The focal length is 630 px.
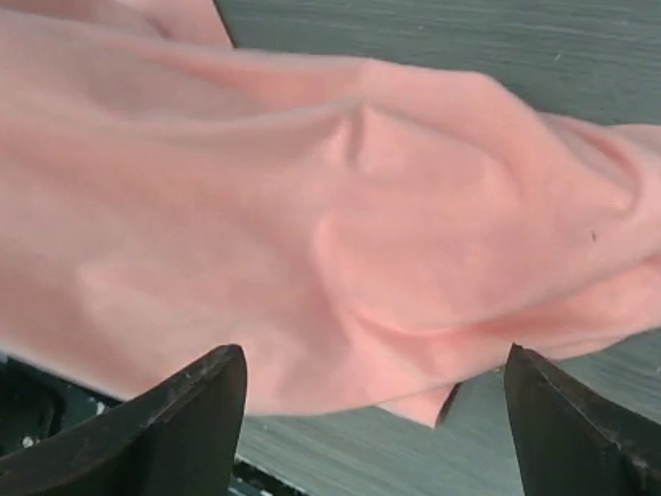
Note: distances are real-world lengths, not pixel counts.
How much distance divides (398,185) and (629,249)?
0.11m

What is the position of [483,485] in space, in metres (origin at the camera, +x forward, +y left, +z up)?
(0.310, -0.078, -0.121)

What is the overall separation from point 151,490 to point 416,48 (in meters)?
0.31

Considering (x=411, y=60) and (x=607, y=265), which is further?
(x=411, y=60)

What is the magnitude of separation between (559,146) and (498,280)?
0.06 metres

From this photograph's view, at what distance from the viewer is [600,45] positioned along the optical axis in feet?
1.01

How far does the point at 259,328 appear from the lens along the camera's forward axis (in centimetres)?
31.4

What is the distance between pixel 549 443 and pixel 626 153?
191 mm

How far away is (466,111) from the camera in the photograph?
30.0 cm

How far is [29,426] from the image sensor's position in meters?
0.47

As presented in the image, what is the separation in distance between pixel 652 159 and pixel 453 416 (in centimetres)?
15.8

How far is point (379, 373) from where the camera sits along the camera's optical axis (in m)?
0.31

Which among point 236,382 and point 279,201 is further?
point 279,201

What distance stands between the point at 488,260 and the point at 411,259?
0.04m

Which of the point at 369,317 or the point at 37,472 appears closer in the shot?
the point at 37,472

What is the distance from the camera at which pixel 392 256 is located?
0.31m

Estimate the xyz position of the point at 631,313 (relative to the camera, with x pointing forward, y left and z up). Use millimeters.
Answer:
(255, -127, -28)

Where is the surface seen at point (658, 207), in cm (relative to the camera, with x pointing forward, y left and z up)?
(24.4, -13.2, 1.6)

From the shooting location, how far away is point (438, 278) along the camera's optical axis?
0.973ft

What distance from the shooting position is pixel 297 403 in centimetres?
32.2

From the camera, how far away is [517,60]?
328mm

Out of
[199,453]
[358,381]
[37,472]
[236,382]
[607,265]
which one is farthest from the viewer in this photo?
[358,381]

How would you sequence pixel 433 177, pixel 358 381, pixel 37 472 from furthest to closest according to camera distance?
pixel 358 381 → pixel 433 177 → pixel 37 472
